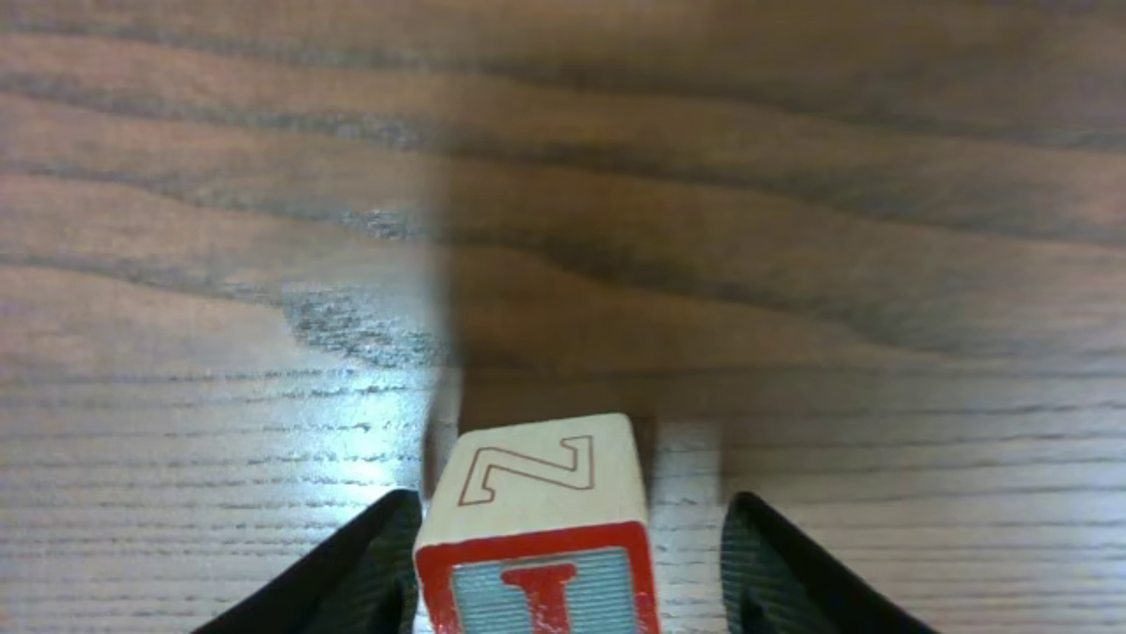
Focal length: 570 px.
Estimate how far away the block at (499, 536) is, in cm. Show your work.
Real size ≈ 2.8 cm
Edge pixels: (416, 545), (644, 522)
Size in the image = √((644 − 416)² + (545 − 522)²) = 229 px
Distance = focal length × real size ÷ size in the image = 570 × 2.8 ÷ 229 = 7.0 cm
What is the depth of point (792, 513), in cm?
10.3
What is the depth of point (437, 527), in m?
0.072
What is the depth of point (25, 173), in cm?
8.8
